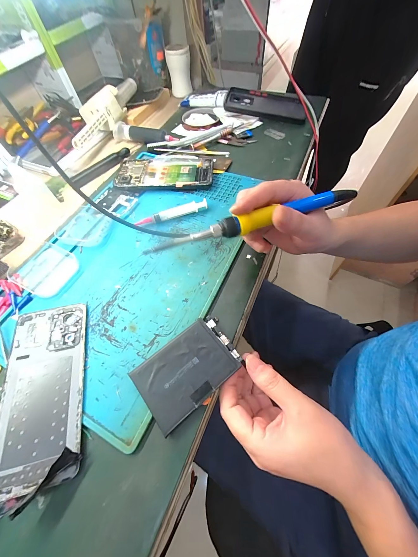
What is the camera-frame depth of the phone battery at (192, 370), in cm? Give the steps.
Edges: (146, 405), (229, 340)
Real span parallel to the image plane ≈ 10.2 cm
Apparent span = √((229 − 146)² + (405 − 340)²) = 105 px
Focal length ≈ 220 px
Depth = focal length × real span / apparent span = 220 × 10.2 / 105 = 21.4 cm
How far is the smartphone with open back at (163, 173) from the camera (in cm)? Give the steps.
Edges: (116, 173), (212, 173)
Real span parallel to the image plane ≈ 16.1 cm
Apparent span = 212 − 116 = 96 px
Depth = focal length × real span / apparent span = 220 × 16.1 / 96 = 36.9 cm
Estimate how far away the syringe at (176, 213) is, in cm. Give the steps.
Edges: (135, 223), (207, 203)
Real span parallel to the image plane ≈ 10.7 cm
Apparent span = √((207 − 135)² + (223 − 203)²) = 75 px
Depth = focal length × real span / apparent span = 220 × 10.7 / 75 = 31.4 cm
